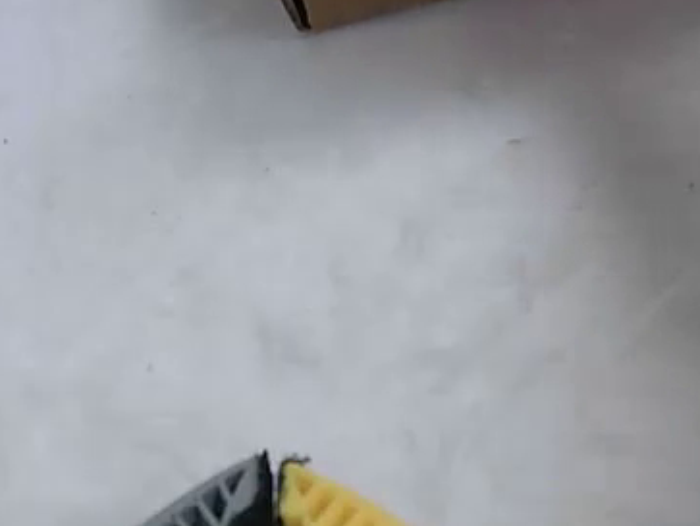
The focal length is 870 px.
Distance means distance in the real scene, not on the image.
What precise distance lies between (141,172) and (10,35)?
0.062m

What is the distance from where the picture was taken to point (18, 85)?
0.223 metres

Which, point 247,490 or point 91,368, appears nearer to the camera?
point 247,490

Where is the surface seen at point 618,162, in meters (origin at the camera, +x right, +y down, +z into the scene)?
(0.056, -0.021, 0.185)

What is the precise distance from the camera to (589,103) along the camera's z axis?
0.633 ft

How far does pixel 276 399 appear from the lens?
17.2cm

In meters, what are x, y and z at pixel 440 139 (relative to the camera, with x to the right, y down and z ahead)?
(0.020, -0.027, 0.195)

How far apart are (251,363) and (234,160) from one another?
0.166 ft

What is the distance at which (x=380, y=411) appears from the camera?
16.7 cm

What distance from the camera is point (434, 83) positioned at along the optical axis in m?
0.202

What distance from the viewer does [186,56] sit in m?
0.218

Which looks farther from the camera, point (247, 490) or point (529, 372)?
point (529, 372)

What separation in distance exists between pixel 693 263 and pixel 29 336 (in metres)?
0.139

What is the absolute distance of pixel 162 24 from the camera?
22.5 cm

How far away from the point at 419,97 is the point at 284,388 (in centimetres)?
7.4

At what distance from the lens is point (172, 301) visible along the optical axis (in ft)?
0.613

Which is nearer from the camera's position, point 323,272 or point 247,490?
point 247,490

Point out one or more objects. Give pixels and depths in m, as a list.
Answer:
- white table (2, 222): 0.204 m
